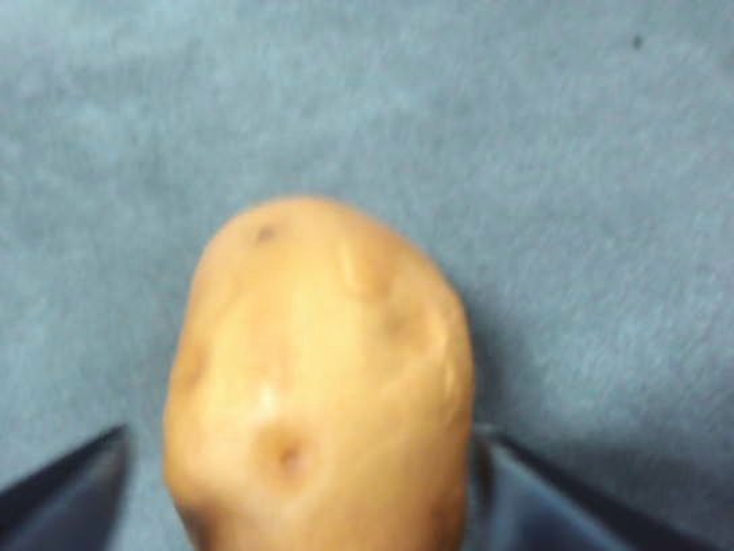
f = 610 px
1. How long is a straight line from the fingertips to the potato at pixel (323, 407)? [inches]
1.6 inches
